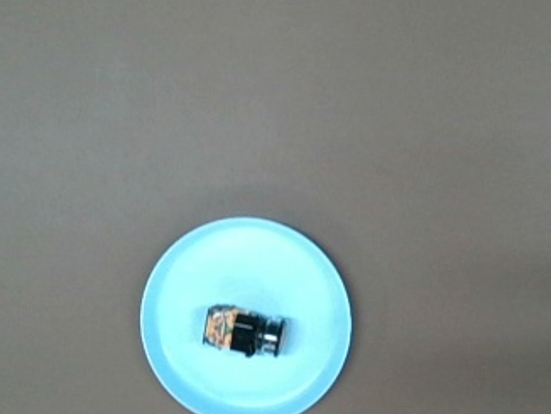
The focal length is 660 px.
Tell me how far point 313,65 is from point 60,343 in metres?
0.341

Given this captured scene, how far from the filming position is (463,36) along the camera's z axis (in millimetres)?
564

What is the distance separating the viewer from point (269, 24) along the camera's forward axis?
58.6 cm

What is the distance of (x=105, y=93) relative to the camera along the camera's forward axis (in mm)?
605

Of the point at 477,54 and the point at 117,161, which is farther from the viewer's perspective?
the point at 117,161

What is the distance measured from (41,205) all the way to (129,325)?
0.437ft

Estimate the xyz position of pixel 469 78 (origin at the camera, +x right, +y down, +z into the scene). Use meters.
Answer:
(0.167, -0.110, 0.564)

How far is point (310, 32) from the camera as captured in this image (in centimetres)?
58.1

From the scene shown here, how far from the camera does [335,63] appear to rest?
57.9 cm

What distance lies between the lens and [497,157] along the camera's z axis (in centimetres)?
56.1

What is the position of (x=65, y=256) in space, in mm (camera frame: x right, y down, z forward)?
(-190, 46, 611)

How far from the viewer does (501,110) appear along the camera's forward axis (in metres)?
0.560

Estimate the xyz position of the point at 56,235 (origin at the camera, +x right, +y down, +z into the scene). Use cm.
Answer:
(-19.7, 2.7, 61.2)

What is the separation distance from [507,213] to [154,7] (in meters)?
0.355

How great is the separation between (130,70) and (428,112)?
26.2cm

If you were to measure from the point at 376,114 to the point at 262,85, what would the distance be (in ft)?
0.333

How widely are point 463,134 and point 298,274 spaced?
189mm

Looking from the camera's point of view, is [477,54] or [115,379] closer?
[477,54]

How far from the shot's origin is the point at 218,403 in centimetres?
58.7

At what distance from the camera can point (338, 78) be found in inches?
22.77
